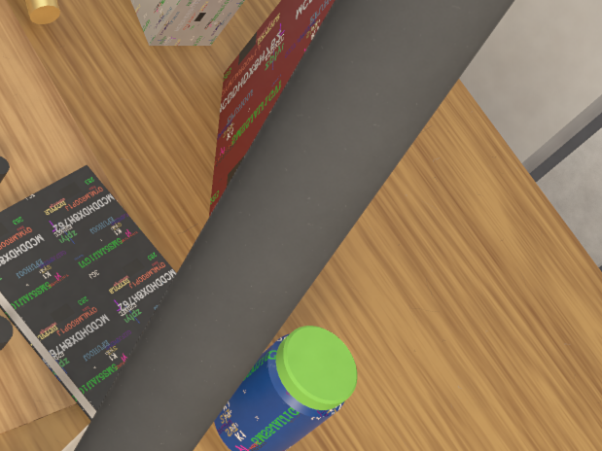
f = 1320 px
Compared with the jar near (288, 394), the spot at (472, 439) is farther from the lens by 208 mm.
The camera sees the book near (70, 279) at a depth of 1015 mm.
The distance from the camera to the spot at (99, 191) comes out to 1075 mm.
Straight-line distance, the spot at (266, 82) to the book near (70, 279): 251 mm.
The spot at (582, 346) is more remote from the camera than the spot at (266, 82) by 182 mm.
